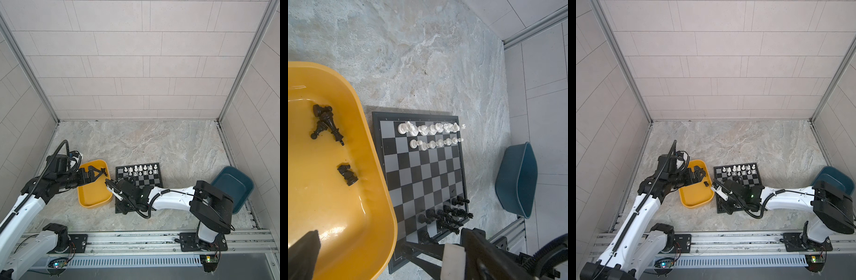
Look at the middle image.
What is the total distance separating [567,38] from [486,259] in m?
0.907

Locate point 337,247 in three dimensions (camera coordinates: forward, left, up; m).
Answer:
(0.196, 0.129, -0.145)

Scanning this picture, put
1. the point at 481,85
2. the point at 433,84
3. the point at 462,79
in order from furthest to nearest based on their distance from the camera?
the point at 481,85 > the point at 462,79 > the point at 433,84

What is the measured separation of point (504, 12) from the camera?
0.692 m

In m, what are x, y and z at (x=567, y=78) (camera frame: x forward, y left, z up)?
(0.733, -0.501, 0.210)

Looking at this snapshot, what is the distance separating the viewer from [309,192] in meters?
0.177

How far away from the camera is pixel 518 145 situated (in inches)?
26.38

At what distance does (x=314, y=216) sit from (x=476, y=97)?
539 mm

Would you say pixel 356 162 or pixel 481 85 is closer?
pixel 356 162

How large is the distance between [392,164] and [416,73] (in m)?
0.210

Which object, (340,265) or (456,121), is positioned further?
(456,121)

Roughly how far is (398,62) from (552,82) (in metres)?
0.687

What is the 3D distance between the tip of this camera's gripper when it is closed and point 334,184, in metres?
0.160

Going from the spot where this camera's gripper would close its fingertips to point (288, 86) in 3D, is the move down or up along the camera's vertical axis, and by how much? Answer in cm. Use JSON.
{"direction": "up", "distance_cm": 11.5}

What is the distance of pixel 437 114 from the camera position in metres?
0.407

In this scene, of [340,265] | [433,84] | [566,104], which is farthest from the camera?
[566,104]

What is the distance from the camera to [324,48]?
21.7cm

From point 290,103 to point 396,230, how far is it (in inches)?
8.34

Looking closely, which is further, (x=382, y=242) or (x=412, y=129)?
(x=412, y=129)

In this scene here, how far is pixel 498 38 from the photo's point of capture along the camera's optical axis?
2.542ft

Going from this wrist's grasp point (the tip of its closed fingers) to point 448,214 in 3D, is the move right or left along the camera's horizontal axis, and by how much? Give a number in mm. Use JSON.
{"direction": "right", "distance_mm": 65}

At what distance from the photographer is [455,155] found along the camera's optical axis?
0.408 m

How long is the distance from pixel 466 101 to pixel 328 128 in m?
0.416

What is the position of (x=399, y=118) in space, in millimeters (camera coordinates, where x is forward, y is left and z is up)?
(287, 55, 37)

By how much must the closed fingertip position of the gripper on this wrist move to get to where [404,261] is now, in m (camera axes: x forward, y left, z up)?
(0.169, 0.019, -0.141)

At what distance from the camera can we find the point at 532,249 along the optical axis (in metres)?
0.754

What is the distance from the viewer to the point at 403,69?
0.337 meters
